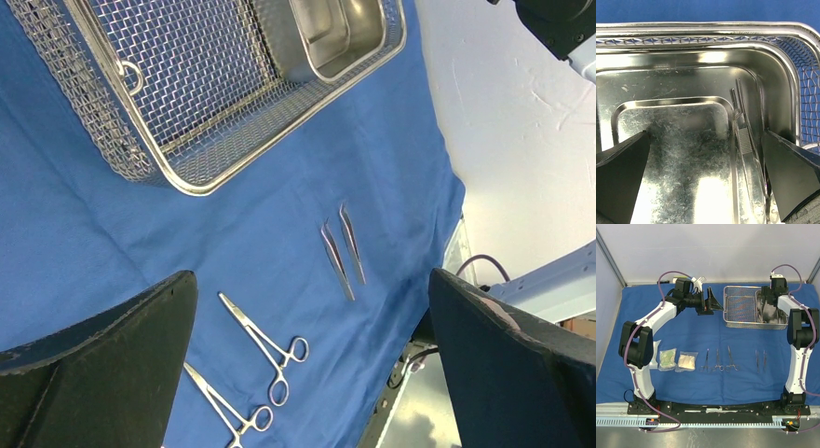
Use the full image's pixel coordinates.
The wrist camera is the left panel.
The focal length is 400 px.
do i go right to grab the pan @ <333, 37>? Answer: yes
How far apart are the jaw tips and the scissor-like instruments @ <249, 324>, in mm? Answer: 223 mm
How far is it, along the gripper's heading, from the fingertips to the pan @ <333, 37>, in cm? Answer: 35.3 cm
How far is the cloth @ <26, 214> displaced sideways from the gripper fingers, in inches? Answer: 6.1 in to the left
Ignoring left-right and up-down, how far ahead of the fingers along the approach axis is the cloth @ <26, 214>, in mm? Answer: 62 mm
